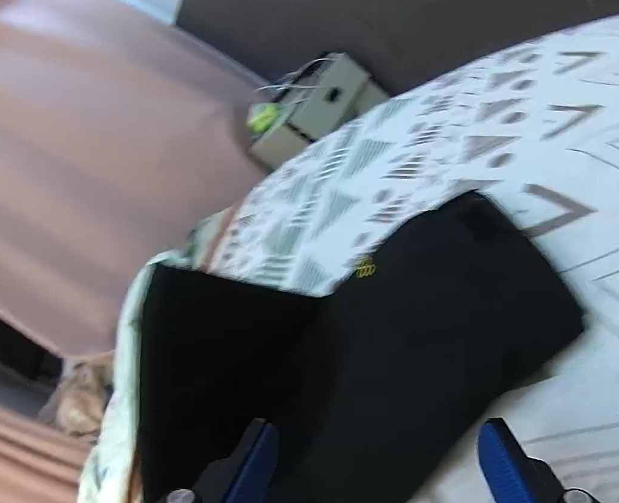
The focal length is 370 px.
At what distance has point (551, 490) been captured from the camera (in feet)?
0.19

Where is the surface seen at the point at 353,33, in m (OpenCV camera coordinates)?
(0.128, -0.871, 1.276)

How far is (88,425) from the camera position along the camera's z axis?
124.3 centimetres

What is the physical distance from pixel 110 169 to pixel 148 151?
7.06 inches

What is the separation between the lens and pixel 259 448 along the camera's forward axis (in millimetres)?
89

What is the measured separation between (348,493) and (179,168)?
4.834 ft

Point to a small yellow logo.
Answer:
(367,268)

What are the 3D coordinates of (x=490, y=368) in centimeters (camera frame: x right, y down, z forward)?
(7.4, 4.7, 13.4)

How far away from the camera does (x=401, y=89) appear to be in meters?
1.44

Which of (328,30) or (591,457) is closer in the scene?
(591,457)

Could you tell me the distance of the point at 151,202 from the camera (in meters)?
1.44

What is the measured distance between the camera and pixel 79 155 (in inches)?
51.46

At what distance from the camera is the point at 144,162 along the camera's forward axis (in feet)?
4.58

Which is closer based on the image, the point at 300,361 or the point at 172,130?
the point at 300,361

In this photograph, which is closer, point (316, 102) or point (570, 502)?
point (570, 502)

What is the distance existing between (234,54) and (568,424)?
1961 millimetres

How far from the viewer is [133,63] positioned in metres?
1.30

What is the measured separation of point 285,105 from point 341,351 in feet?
4.33
